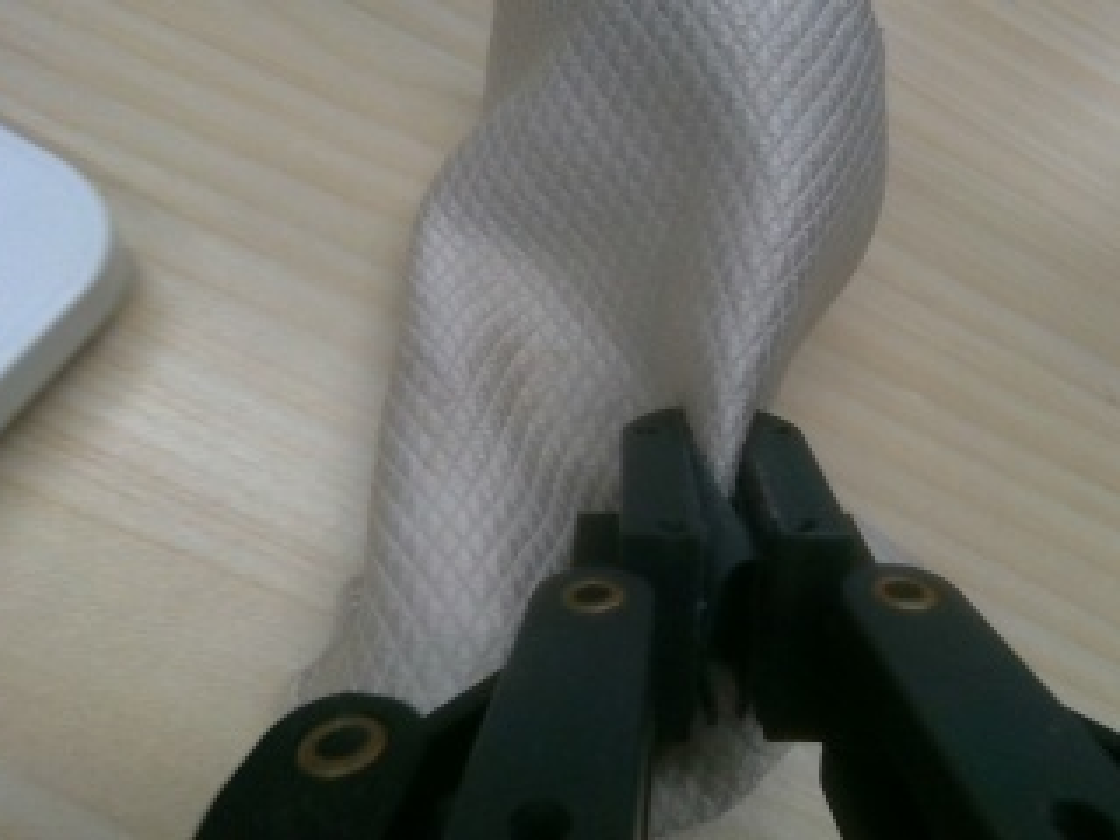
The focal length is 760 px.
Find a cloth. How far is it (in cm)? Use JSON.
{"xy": [649, 211], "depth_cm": 9.7}
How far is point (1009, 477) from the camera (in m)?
0.150
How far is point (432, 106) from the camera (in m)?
0.146
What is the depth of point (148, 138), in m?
0.127
